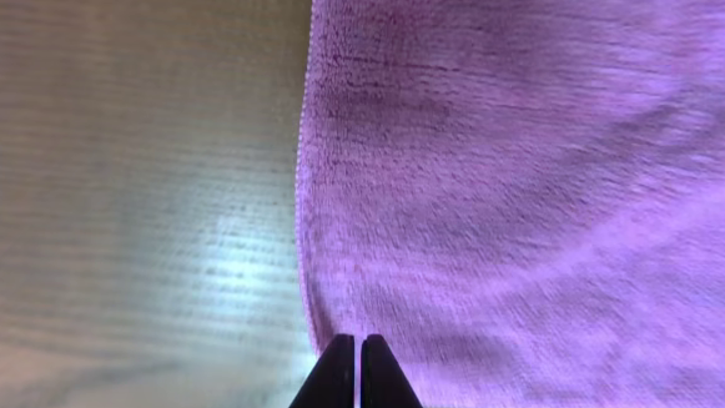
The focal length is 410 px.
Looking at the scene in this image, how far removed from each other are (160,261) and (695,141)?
0.223 metres

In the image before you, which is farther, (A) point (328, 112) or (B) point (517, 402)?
(B) point (517, 402)

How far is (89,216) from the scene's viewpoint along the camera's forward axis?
16.2 centimetres

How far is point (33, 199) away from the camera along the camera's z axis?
6.28 inches

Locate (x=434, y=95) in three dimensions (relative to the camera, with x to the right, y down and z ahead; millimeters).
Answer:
(27, -41, 153)

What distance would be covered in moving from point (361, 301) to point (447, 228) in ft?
0.155

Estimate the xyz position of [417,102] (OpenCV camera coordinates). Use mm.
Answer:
(21, -38, 153)

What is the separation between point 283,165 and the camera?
160 mm

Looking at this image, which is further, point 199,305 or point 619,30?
point 199,305

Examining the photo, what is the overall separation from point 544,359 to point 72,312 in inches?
8.30

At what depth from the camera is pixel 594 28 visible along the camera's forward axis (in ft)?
0.494

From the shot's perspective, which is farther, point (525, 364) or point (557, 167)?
point (525, 364)

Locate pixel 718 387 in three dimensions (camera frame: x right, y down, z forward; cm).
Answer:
(17.0, 8.8, 19.3)

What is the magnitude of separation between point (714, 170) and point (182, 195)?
216 mm

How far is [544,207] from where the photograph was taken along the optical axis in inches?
6.50

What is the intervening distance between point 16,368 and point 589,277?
0.258m

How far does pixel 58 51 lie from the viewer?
0.147 m

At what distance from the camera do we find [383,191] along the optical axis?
0.530 feet

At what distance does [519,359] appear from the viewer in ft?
0.600

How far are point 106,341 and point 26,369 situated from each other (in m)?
0.041

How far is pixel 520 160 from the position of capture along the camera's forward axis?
0.527ft
